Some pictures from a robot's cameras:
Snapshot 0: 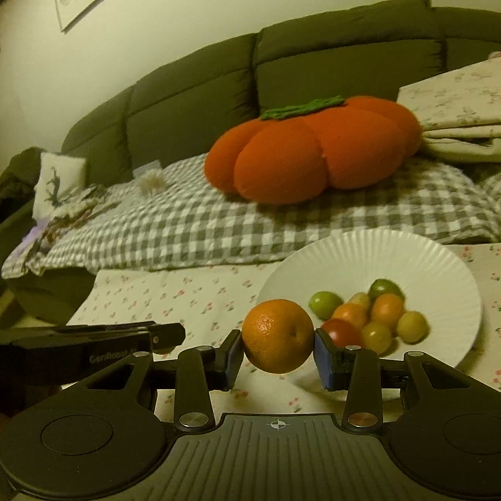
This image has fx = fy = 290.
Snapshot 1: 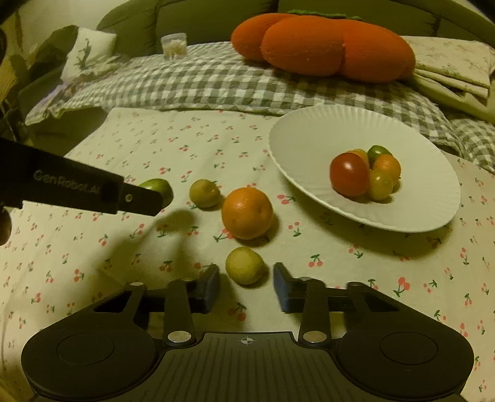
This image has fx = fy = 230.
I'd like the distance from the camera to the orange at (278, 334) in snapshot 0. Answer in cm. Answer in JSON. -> {"estimate_cm": 12.4}
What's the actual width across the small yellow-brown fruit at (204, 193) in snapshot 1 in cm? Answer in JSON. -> {"estimate_cm": 2.9}
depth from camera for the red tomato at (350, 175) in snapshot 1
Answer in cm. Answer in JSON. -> {"estimate_cm": 17.1}
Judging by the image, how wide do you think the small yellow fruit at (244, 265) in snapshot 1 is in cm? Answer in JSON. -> {"estimate_cm": 2.7}
